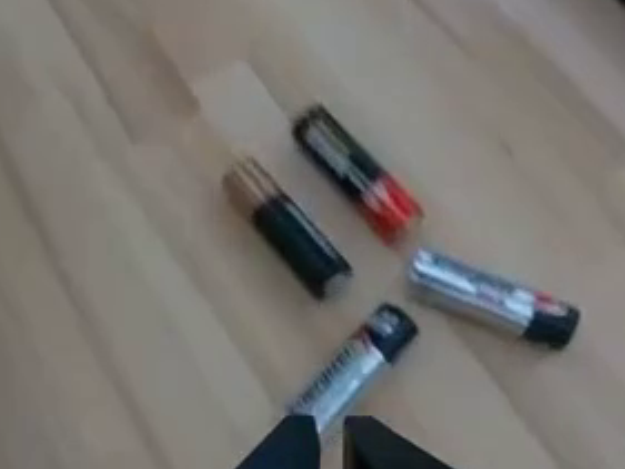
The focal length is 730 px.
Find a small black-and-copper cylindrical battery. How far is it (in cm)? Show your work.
Location: (305, 250)
Edges: (233, 167), (340, 289)
Span in pixels = √((340 - 233)² + (289 - 167)²) = 162 px
True span ≈ 5.0 cm
Distance from the camera = focal length × true span / span in pixels = 730 × 5.0 / 162 = 22.5 cm
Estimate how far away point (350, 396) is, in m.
0.199
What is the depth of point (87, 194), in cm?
22.9
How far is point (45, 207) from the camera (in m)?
0.227
